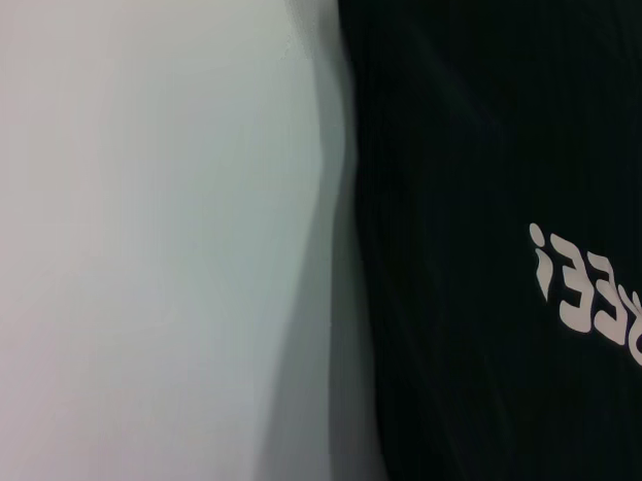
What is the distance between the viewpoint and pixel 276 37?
245 millimetres

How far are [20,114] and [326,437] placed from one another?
0.430ft

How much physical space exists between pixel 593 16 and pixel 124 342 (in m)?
0.50

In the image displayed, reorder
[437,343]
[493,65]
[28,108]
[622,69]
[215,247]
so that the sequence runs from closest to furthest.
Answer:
[28,108] < [215,247] < [437,343] < [493,65] < [622,69]

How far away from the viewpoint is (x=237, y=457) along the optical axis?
0.585 ft

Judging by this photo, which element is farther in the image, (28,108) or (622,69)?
(622,69)

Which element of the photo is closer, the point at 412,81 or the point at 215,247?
the point at 215,247

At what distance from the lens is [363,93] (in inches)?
10.41

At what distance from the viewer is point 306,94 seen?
0.25 metres

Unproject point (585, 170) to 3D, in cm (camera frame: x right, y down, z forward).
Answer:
(17.4, -4.6, 41.9)

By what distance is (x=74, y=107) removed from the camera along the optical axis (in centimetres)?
17.6

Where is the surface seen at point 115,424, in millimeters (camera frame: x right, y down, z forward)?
(-51, 46, 157)

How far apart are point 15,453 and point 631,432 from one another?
0.32m

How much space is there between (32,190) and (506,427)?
0.20 meters

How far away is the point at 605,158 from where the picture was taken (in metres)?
0.45

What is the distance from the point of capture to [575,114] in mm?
437

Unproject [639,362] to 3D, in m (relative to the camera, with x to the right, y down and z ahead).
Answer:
(0.192, 0.074, 0.385)

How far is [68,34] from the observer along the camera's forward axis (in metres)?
0.18

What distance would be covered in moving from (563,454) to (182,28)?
24.6 centimetres

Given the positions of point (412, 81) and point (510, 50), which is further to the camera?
point (510, 50)

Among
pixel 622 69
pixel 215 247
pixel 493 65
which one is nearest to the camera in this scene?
pixel 215 247

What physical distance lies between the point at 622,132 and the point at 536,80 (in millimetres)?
131

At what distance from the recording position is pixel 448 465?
9.00 inches
